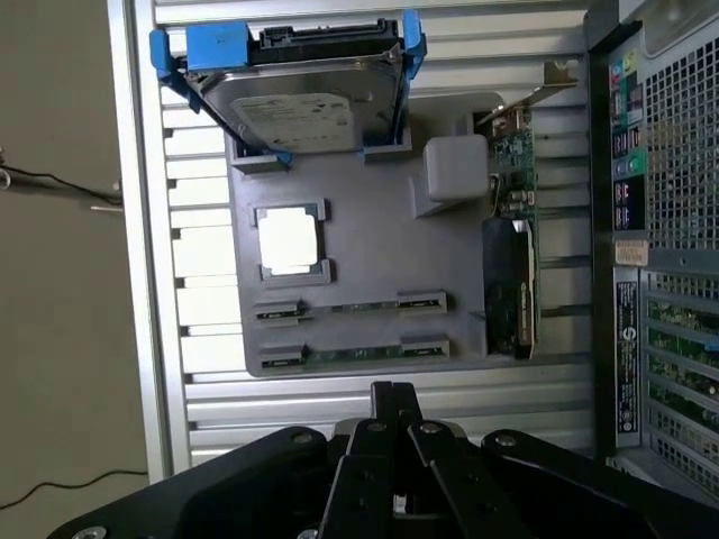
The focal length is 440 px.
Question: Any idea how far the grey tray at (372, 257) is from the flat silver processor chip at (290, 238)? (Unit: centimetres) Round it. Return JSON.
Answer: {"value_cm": 6}

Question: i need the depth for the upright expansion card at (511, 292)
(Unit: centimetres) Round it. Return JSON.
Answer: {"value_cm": 28}

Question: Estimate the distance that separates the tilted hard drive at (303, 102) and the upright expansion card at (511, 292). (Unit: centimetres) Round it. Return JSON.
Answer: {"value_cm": 17}

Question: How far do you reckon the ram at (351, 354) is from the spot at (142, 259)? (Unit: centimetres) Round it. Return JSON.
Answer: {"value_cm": 18}

